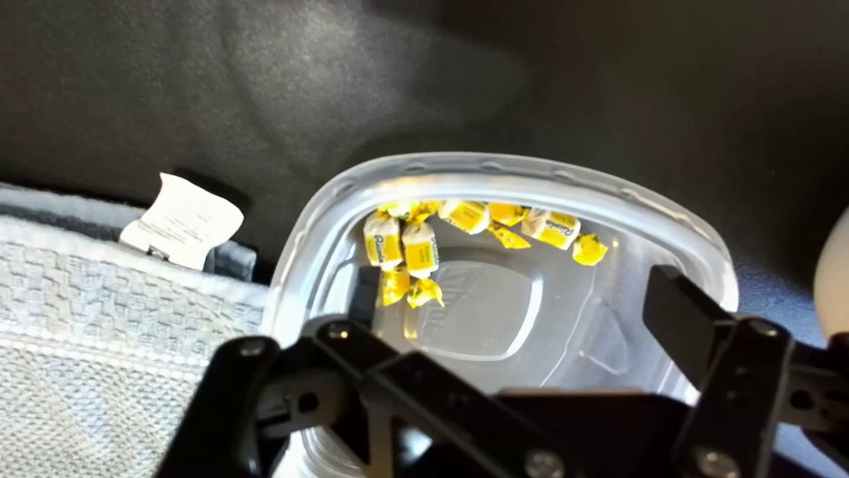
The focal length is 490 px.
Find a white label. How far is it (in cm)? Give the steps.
Location: (193, 220)
Edge pixels: (166, 259), (201, 188)
Size in pixels = √((201 - 166)² + (259 - 188)²) = 79 px
Real size ≈ 3.1 cm
Distance = focal length · real size / size in pixels = 490 · 3.1 / 79 = 19.2 cm
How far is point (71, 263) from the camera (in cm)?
19.5
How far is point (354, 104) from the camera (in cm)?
19.5
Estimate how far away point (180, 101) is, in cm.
19.1
